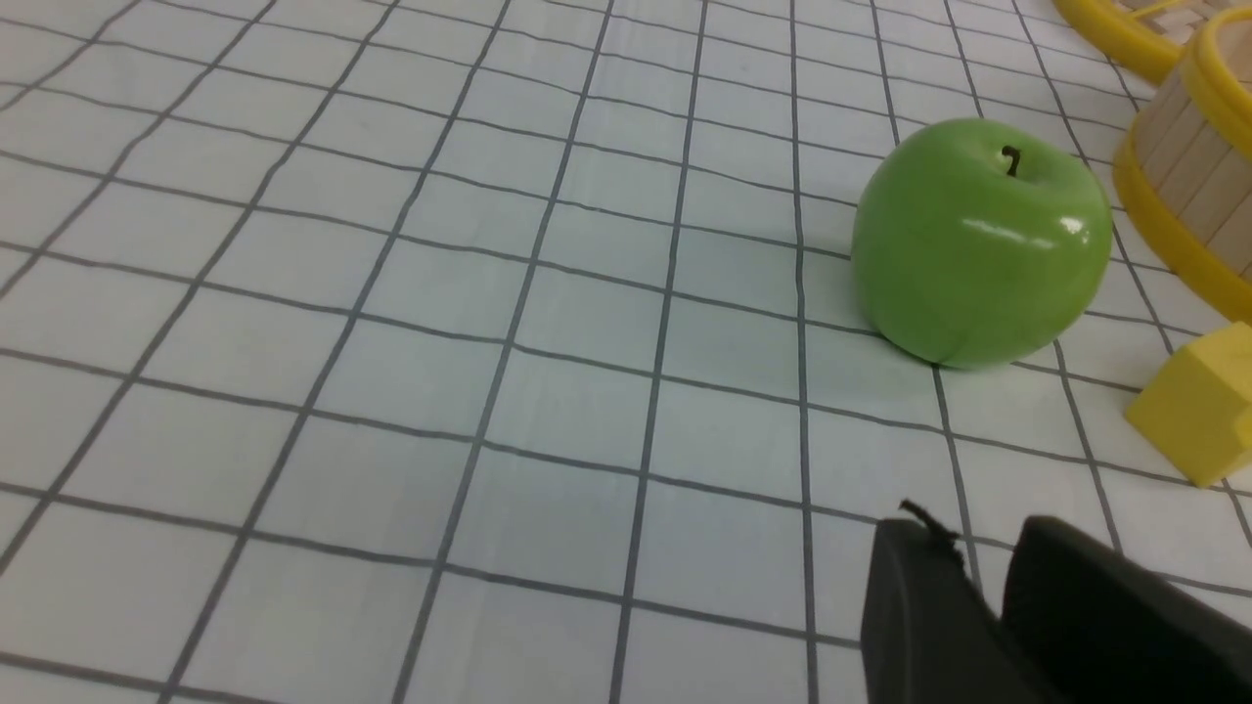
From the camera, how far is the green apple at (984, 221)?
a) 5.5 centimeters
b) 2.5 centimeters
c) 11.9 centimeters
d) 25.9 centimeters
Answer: d
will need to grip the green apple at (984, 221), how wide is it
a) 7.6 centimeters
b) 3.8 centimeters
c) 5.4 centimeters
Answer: a
